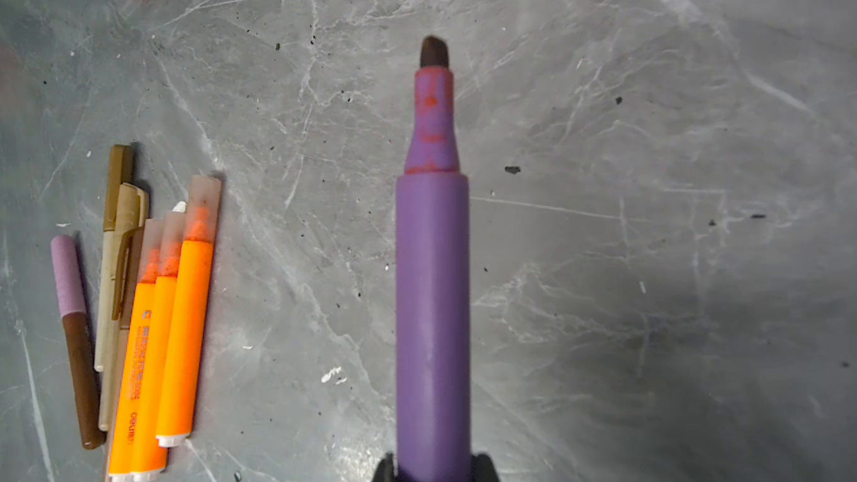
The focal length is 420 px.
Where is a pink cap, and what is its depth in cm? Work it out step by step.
Pixel: (67, 275)
Edge pixels: (60, 235), (73, 313)
Size in pixels = sqrt((73 - 60)^2 + (313 - 235)^2) = 79 px
Real size ≈ 5.5 cm
Distance = focal length * real size / size in pixels = 420 * 5.5 / 79 = 29.2 cm
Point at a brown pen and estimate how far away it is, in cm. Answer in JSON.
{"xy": [82, 370], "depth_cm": 25.4}
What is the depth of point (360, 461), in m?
0.180
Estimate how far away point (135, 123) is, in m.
0.296
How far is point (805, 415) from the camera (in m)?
0.126
